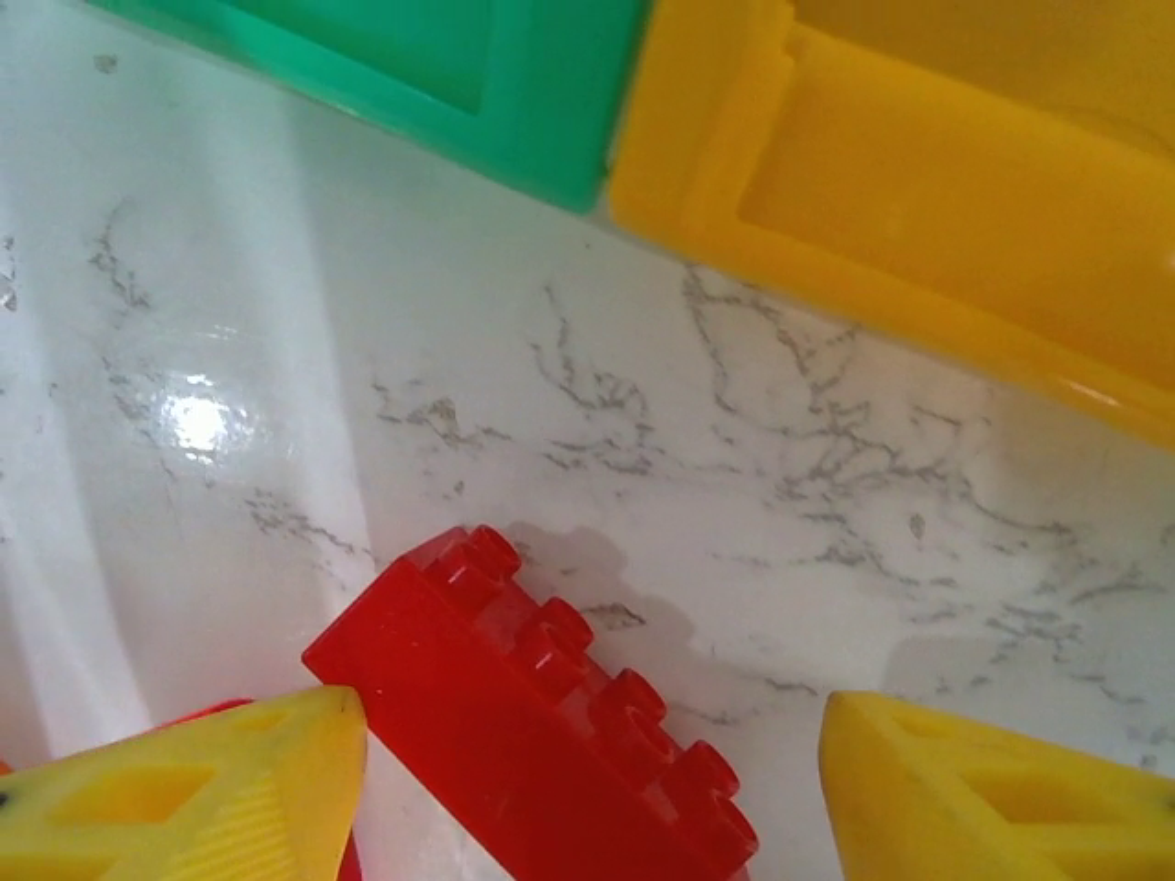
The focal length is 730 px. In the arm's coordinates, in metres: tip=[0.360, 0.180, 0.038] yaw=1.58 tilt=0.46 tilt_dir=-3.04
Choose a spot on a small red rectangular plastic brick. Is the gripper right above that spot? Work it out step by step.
Small red rectangular plastic brick: pixel (544, 751)
Where the gripper would land: (591, 725)
Error right in the picture ≈ -0.005 m
Error up in the picture ≈ -0.003 m
Picture right, in the arm's axes = (cos(yaw), sin(yaw)) = (cos(1.58), sin(1.58)) = (-0.009, 1.000)
Picture up, in the arm's axes = (-sin(yaw), cos(yaw)) = (-1.000, -0.009)
Move = error right × picture right + error up × picture up = -0.005 × (-0.009, 1.000) + (-0.003) × (-1.000, -0.009) = (0.003, -0.005) m
Target = tip + move = (0.360, 0.180) + (0.003, -0.005) = (0.363, 0.175) m
Length of the move = √(0.003² + (-0.005)²) = 0.006 m
Lined up (within 0.02 m)? 0.006 < 0.02, so yes
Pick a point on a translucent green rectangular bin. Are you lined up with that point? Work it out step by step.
Translucent green rectangular bin: pixel (503, 83)
Where the gripper would land: (591, 725)
Error right in the picture ≈ -0.008 m
Error up in the picture ≈ 0.077 m
Picture right, in the arm's axes = (cos(yaw), sin(yaw)) = (cos(1.58), sin(1.58)) = (-0.009, 1.000)
Picture up, in the arm's axes = (-sin(yaw), cos(yaw)) = (-1.000, -0.009)
Move = error right × picture right + error up × picture up = -0.008 × (-0.009, 1.000) + 0.077 × (-1.000, -0.009) = (-0.077, -0.009) m
Target = tip + move = (0.360, 0.180) + (-0.077, -0.009) = (0.283, 0.171) m
Length of the move = √((-0.077)² + (-0.009)²) = 0.078 m
Lined up (within 0.02 m)? 0.078 ≥ 0.02, so no
